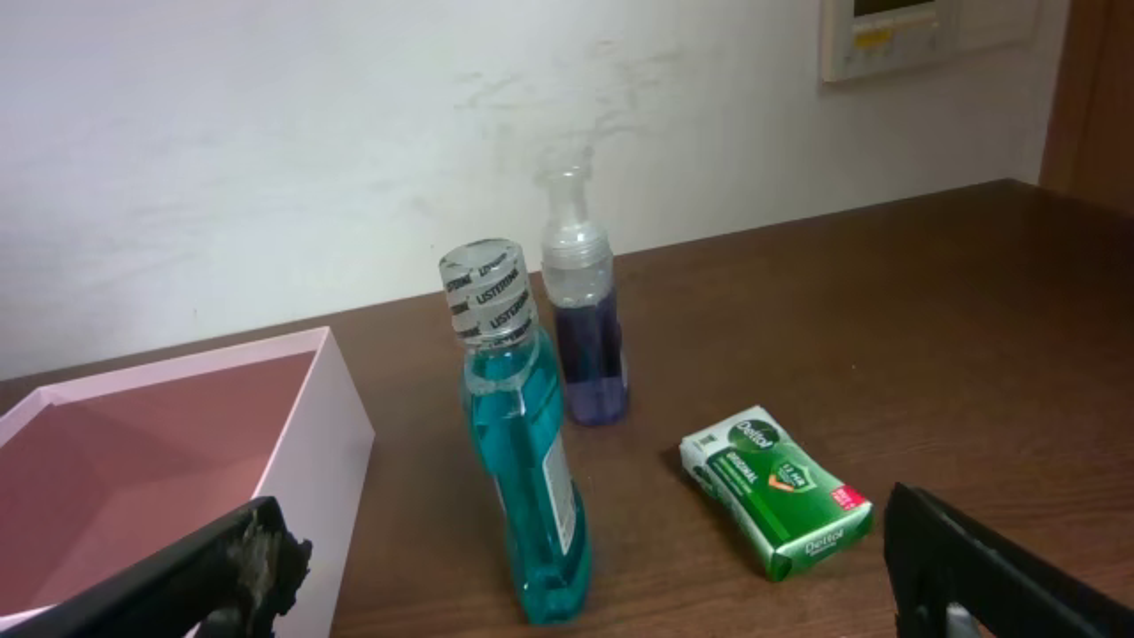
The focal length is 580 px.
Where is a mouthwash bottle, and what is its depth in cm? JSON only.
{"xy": [509, 389], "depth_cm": 21.3}
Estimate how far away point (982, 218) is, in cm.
56.9
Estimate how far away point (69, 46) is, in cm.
49.9
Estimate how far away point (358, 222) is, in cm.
59.2
